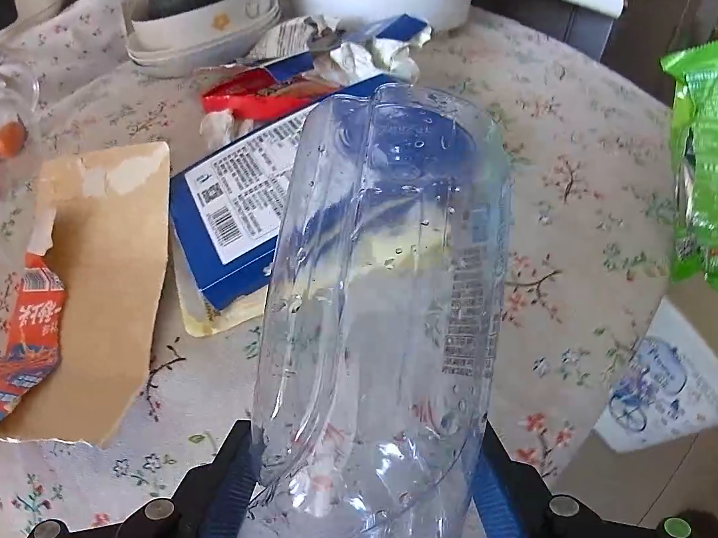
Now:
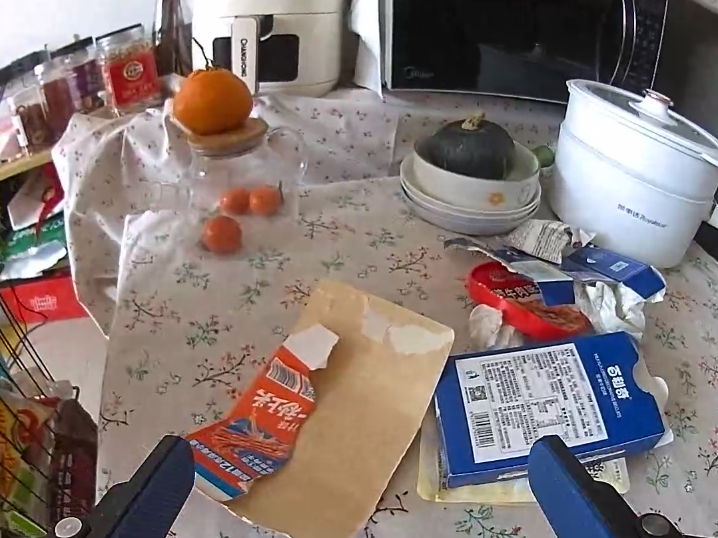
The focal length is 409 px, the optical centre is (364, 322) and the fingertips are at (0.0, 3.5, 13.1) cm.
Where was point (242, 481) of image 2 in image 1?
[8, 402]
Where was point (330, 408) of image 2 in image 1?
[82, 288]
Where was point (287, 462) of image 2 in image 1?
[57, 365]
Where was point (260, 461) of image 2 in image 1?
[29, 376]
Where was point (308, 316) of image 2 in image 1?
[39, 210]
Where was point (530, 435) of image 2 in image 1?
[282, 207]
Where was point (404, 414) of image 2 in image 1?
[148, 255]
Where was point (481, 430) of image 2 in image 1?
[223, 227]
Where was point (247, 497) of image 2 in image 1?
[15, 416]
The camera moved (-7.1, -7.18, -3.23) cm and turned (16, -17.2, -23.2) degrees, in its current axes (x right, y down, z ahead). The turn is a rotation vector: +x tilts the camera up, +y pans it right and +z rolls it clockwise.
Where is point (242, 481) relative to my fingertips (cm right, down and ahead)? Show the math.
Match in image 1: (8, 402)
Lens distortion: too large to triangulate
Depth by eye: about 21.8 cm
Right of the camera: about -7.1 cm
Down from the camera: about 9.2 cm
Offset = (right, down, depth) - fingertips = (-7.1, 9.2, 21.8) - (0.0, 3.5, 13.1) = (-7.1, 5.7, 8.7) cm
Would the fingertips close on that exact spot? no
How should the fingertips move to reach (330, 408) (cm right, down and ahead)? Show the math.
Match in image 1: (82, 288)
Lens distortion: too large to triangulate
Depth by eye: about 28.1 cm
Right of the camera = (x - centre x) * depth / focal length = (330 - 364) * 28.1 / 409 = -2.3 cm
Down from the camera = (y - centre y) * depth / focal length = (408 - 322) * 28.1 / 409 = 5.9 cm
Offset = (right, down, depth) - fingertips = (-2.3, 5.9, 28.1) - (0.0, 3.5, 13.1) = (-2.3, 2.4, 15.0) cm
Would the fingertips close on that exact spot? no
